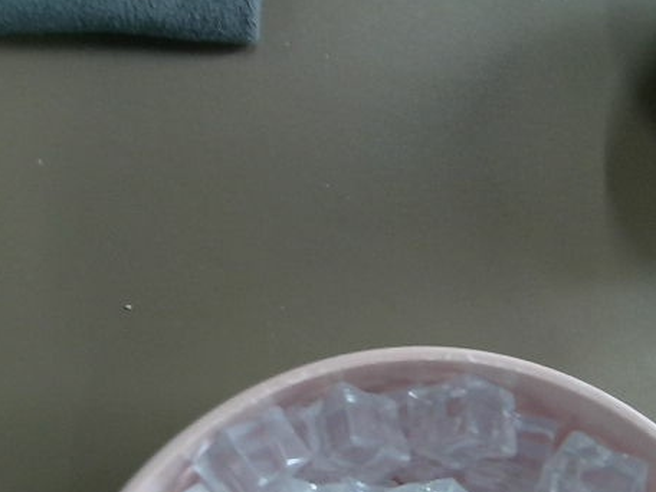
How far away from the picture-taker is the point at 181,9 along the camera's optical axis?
264 millimetres

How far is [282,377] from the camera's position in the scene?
6.60 inches

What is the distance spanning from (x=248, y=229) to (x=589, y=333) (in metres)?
0.143

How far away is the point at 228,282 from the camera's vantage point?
26.5 centimetres

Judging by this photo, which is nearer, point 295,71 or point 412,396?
point 412,396

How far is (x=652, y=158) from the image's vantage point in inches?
10.89

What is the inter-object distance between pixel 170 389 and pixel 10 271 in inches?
3.12

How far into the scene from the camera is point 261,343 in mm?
262

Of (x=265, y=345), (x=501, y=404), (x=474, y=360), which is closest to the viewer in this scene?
(x=474, y=360)

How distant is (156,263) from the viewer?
265 mm

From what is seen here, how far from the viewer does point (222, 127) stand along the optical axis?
27.3 cm

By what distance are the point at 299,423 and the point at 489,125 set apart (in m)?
0.151

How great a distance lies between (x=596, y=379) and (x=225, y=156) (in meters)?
0.174

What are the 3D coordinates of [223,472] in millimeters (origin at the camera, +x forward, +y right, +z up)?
(185, -30, -64)

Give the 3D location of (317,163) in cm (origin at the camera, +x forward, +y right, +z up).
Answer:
(27.2, -0.4, 3.3)

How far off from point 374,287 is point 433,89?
8.5 cm

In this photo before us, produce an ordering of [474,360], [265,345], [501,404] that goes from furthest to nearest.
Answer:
[265,345], [501,404], [474,360]

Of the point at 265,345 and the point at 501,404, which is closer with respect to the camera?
the point at 501,404

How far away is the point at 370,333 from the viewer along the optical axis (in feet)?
0.867

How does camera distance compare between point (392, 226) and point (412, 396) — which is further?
point (392, 226)

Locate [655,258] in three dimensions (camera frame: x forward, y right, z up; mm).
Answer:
(272, 132, -5)

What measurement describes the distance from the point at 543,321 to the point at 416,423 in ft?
0.316

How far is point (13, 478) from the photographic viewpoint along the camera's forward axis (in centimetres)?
25.3
